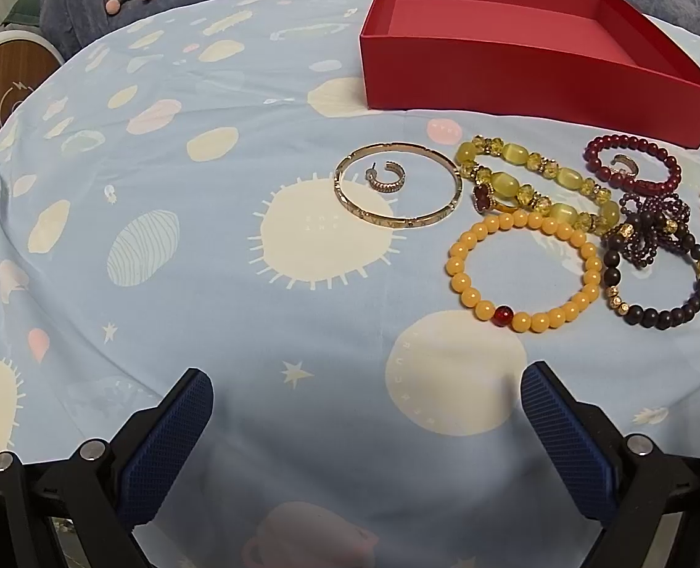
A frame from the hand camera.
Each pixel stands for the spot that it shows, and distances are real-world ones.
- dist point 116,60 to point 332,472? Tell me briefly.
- Around 49.8 cm, point to point.
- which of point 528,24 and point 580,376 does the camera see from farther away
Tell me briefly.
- That's point 528,24.
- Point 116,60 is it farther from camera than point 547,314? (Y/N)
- Y
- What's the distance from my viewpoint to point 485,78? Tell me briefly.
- The camera is 17.7 cm from point 485,78.
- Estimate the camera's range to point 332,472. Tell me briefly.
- 11.6 cm, roughly.
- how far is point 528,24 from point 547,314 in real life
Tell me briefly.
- My estimate is 30.9 cm.
